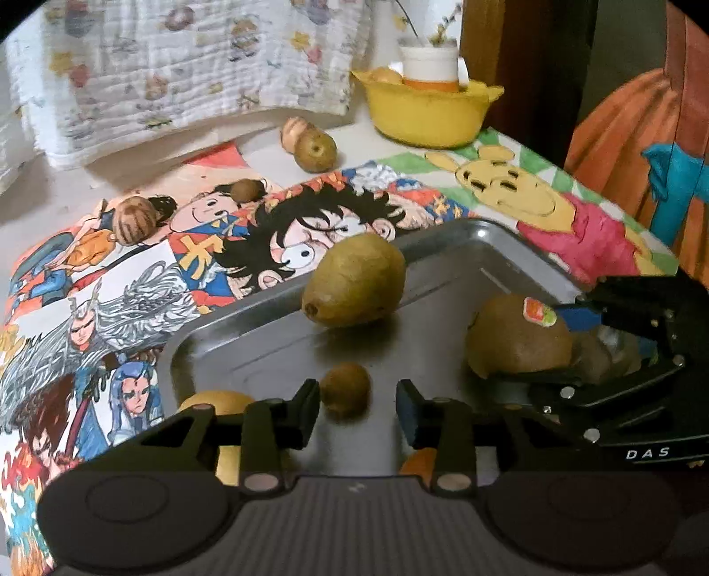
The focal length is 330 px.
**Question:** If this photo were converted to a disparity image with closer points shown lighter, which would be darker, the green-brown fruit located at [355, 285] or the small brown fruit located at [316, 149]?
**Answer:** the small brown fruit

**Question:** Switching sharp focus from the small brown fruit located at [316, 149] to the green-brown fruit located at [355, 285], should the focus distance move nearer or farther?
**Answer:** nearer

